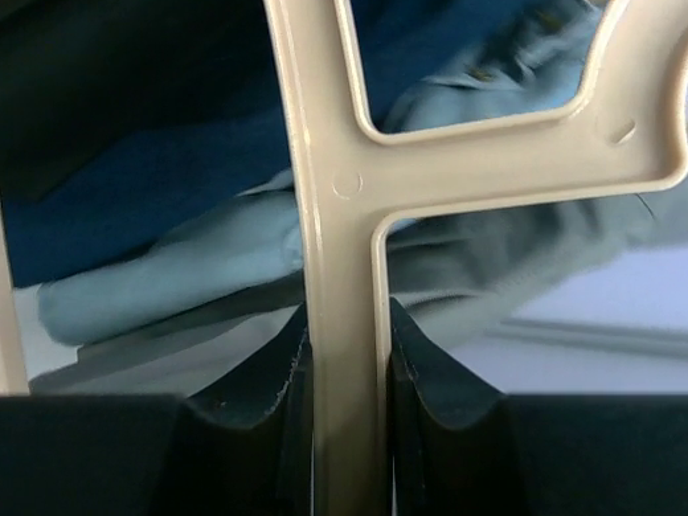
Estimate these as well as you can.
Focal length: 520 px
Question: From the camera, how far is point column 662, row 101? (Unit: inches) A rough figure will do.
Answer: The camera is separated from point column 662, row 101 by 3 inches.

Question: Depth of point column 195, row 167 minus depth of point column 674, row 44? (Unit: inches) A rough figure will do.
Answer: The difference in camera distance, point column 195, row 167 minus point column 674, row 44, is 7 inches.

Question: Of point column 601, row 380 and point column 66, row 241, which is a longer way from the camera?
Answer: Between point column 601, row 380 and point column 66, row 241, the more distant from the lens is point column 601, row 380.

